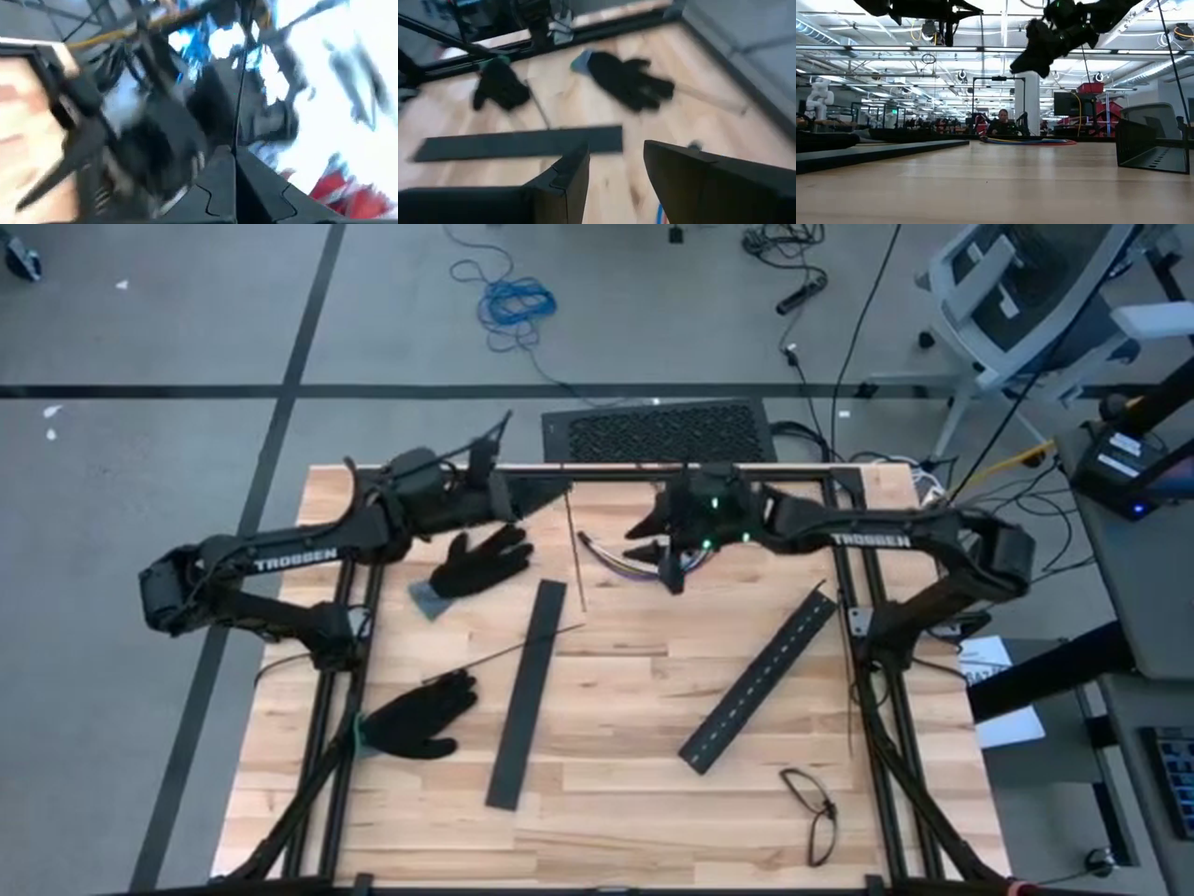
Estimate the distance between the camera and the spot at pixel column 29, row 86.
[A] 0.586 m
[B] 1.130 m
[A]
Estimate the distance between the camera and the spot at pixel column 345, row 200.
[A] 8.285 m
[B] 2.199 m
[C] 4.268 m
[B]
Estimate the distance between the camera and the spot at pixel column 9, row 3.
[A] 3.070 m
[B] 2.129 m
[C] 1.024 m
[D] 1.477 m
[B]
Estimate the distance between the camera and the spot at pixel column 268, row 200.
[A] 0.046 m
[B] 0.066 m
[B]
Estimate the distance between the camera and the spot at pixel column 138, row 203.
[A] 1.363 m
[B] 0.492 m
[C] 0.691 m
[D] 0.971 m
[C]
Estimate the distance between the camera and the spot at pixel column 352, row 201.
[A] 0.978 m
[B] 2.148 m
[B]
Estimate the camera's range to the spot at pixel column 93, row 204.
[A] 0.559 m
[B] 0.321 m
[C] 0.975 m
[A]
Find the real distance, not the image one, between the spot at pixel column 9, row 3 and the spot at pixel column 345, row 200.
[A] 5.623 m
[B] 2.869 m
[B]
